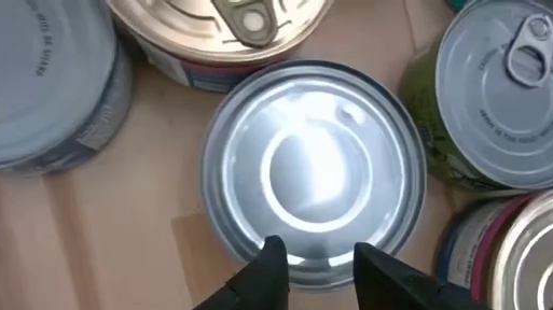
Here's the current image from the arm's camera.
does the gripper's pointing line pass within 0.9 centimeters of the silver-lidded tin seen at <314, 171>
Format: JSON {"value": false}
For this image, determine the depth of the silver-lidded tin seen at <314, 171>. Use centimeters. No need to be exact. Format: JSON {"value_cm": 13}
